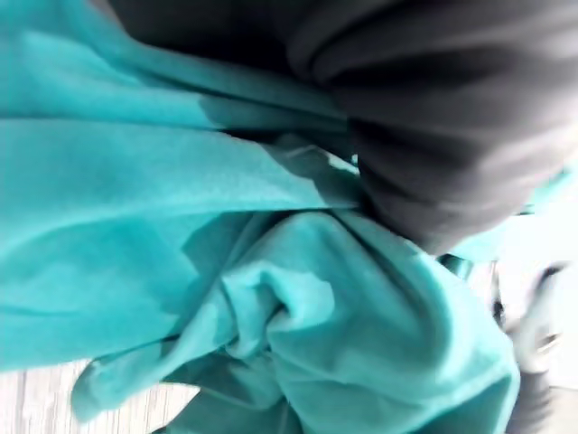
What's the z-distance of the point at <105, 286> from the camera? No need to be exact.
76 millimetres

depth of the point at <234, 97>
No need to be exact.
79 millimetres

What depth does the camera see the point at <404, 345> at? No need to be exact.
70 millimetres

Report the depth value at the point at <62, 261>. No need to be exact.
71 millimetres

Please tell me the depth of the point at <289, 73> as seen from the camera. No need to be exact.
77 millimetres

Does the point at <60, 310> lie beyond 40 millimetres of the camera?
yes

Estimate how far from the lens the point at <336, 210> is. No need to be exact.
81 millimetres

